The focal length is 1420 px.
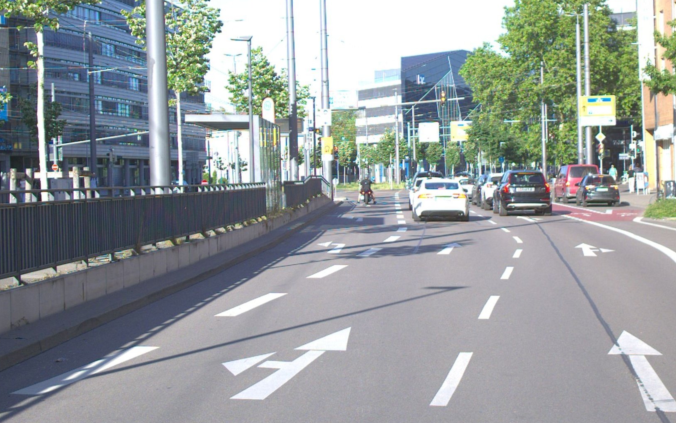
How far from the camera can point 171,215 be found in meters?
21.9

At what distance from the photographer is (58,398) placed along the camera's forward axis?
10721 millimetres

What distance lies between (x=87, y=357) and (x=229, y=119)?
2427 centimetres

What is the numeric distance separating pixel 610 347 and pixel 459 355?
162 centimetres

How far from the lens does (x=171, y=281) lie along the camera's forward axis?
68.0 feet

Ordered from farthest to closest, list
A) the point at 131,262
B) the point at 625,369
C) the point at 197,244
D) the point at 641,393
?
the point at 197,244 > the point at 131,262 > the point at 625,369 > the point at 641,393

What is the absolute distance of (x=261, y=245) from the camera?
30.7 metres

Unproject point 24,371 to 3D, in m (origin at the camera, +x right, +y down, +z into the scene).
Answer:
(-2.67, 1.35, 12.07)

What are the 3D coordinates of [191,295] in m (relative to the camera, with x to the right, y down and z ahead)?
(-2.05, 1.16, 19.77)

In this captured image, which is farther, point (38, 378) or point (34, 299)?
point (34, 299)

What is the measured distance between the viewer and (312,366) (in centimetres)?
1255

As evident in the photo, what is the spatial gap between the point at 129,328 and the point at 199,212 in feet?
29.3

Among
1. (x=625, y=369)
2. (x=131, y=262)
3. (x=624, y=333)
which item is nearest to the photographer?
(x=625, y=369)

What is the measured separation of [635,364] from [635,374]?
38cm

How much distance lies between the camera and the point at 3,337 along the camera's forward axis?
13132mm

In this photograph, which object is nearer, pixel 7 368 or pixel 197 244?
pixel 7 368

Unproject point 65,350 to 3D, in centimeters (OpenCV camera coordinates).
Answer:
(-256, 130, 1335)

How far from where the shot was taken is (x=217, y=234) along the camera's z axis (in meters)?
25.8

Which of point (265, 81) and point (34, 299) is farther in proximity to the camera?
point (265, 81)

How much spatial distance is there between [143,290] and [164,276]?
5.13 feet

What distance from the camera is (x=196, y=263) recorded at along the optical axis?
76.0 feet

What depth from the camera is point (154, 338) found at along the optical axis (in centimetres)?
1463

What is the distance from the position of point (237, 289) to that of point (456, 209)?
27.1 meters
